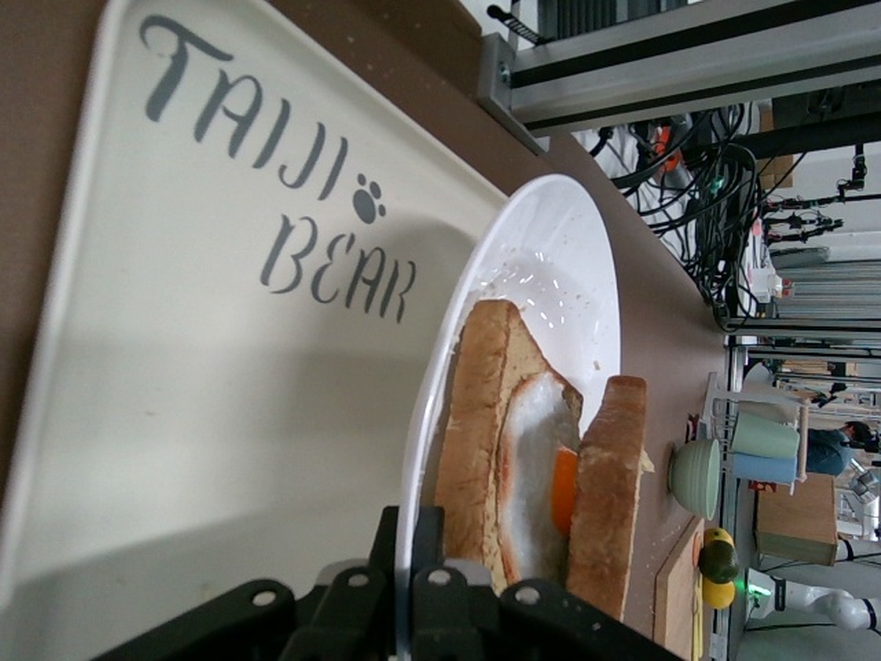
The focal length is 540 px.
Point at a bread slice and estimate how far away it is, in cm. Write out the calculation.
Position in the image: (610, 453)
Edges: (577, 492), (637, 499)
Apparent span = √((637 - 577)² + (499 - 492)²) = 60 px
Actual span ≈ 1.9 cm
Distance = focal length × actual span / apparent span = 540 × 1.9 / 60 = 17.1 cm
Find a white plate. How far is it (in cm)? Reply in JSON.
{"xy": [543, 258], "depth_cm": 22.6}
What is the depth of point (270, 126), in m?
0.182
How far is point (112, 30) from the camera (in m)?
0.138
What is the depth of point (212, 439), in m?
0.169
